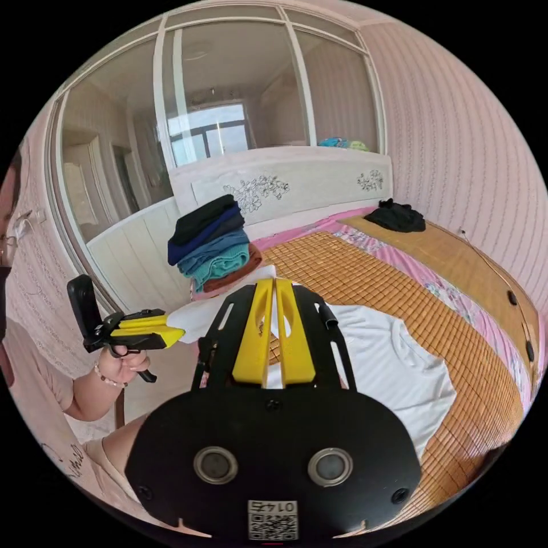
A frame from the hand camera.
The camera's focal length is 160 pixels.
distance camera to pixel <301, 179> - 93 centimeters
shallower of pixel <399, 325> and pixel <331, 182> - Pixel <399, 325>
measured distance pixel <374, 209> to pixel <301, 179> - 77 centimeters
camera proximity pixel <374, 209> vs pixel <272, 135> - Pixel <272, 135>
pixel <304, 217> depth value - 107 centimeters
